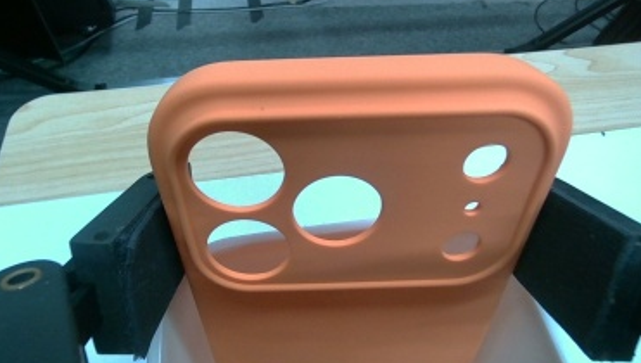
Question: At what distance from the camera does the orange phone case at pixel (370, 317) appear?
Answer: approx. 85 millimetres

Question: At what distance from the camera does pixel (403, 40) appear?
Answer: approx. 1346 millimetres

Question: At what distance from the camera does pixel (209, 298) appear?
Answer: approx. 82 millimetres

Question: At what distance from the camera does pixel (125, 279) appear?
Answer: approx. 61 millimetres

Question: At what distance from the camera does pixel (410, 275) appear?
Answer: approx. 79 millimetres

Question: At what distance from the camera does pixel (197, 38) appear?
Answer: approx. 1280 millimetres

